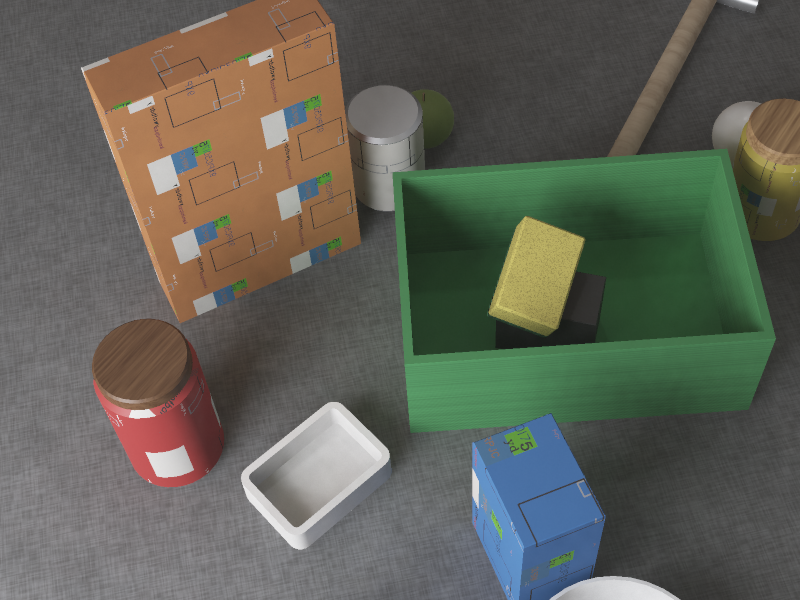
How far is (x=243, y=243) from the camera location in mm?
1144

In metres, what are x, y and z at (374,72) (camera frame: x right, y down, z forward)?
(-0.028, -0.246, 1.358)

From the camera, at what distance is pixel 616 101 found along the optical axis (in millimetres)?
1319

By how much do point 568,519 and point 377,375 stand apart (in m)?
0.298

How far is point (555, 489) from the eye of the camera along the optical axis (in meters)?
0.916

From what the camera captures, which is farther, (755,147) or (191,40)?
(755,147)

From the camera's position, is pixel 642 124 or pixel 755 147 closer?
pixel 755 147

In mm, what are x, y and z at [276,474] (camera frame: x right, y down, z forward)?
(-108, 152, 1096)

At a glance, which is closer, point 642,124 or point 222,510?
point 222,510

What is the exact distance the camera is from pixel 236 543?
41.97 inches

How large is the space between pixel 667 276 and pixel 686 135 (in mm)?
181

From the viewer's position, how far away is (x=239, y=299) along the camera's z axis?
1.203 m

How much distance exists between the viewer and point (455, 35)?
138.3cm

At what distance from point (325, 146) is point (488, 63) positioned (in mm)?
331

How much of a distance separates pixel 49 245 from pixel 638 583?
2.162ft

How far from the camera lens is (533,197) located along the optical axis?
3.791 ft

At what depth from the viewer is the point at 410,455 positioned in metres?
1.104

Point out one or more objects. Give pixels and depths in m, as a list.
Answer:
- box (534, 510): 0.908 m
- tray (316, 474): 1.095 m
